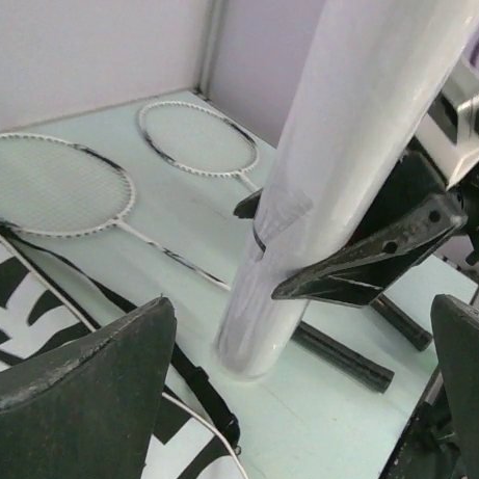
Operator: Along the gripper's pointing direction, how far is the fingertip plane from the white tube at (x=387, y=47)?
Robot: About 107 mm.
Operator: How far should the hand move laterally to line up with the white tube at (x=387, y=47)?
Robot: Right 37 mm.
